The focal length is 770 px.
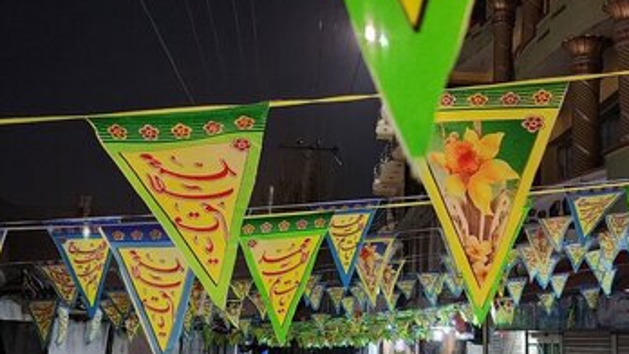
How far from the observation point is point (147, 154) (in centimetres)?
503

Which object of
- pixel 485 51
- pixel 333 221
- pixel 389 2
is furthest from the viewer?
pixel 485 51

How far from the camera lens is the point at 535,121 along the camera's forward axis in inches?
193

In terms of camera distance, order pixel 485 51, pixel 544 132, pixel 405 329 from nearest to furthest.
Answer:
pixel 544 132 → pixel 485 51 → pixel 405 329

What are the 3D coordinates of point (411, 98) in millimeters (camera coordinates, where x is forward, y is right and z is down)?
(1756, 221, -181)

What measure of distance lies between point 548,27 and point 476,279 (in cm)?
1519

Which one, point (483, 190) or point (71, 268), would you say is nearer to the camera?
point (483, 190)

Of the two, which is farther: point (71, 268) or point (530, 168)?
point (71, 268)

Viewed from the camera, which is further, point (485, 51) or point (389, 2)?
point (485, 51)

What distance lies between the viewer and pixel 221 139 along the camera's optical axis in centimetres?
499

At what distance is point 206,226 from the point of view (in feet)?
17.0

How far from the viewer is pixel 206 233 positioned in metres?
5.18

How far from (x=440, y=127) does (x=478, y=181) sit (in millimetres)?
437

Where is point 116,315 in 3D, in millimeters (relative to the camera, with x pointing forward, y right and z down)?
(15365, -3942, 2741)

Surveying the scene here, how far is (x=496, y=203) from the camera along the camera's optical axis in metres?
5.13

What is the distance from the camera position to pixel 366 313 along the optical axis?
2915 cm

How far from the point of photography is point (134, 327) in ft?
59.0

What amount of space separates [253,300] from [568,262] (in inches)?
348

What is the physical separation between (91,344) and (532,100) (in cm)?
1321

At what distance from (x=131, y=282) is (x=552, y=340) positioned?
48.7 ft

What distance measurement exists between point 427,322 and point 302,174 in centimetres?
2661

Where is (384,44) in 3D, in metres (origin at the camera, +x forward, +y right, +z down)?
(1.80, 0.16, -0.31)

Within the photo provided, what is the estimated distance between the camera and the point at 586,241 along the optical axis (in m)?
10.1
